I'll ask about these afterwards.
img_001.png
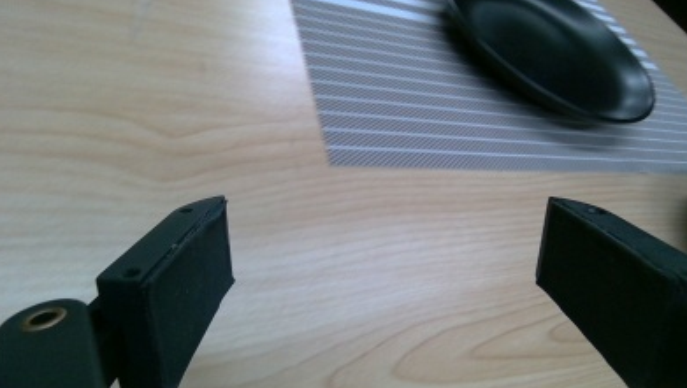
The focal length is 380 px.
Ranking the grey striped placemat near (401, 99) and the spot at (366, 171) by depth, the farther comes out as the grey striped placemat near (401, 99).
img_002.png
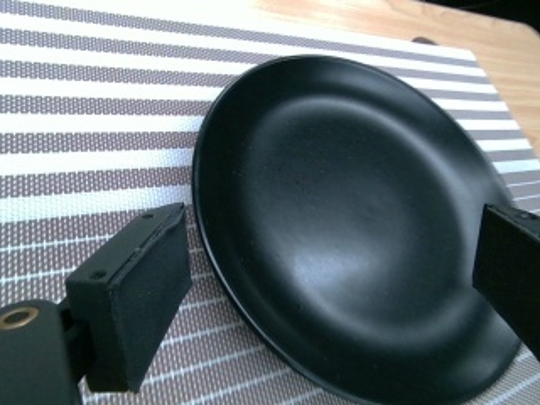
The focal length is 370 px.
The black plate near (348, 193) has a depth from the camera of 22 cm.
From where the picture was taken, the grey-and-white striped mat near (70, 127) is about 19 cm away.
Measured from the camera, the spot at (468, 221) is 24 cm away.
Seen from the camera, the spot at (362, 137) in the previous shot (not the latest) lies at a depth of 22 cm.
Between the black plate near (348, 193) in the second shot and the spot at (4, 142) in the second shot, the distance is 18 cm.
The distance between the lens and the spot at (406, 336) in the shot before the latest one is 16 cm.
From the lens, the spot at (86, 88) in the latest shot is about 20 cm away.
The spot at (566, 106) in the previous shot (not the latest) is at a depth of 27 cm.
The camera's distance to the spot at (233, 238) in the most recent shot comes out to 17 cm.
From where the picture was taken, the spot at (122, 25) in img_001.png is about 20 cm away.
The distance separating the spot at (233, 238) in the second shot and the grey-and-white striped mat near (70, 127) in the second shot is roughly 10 cm.
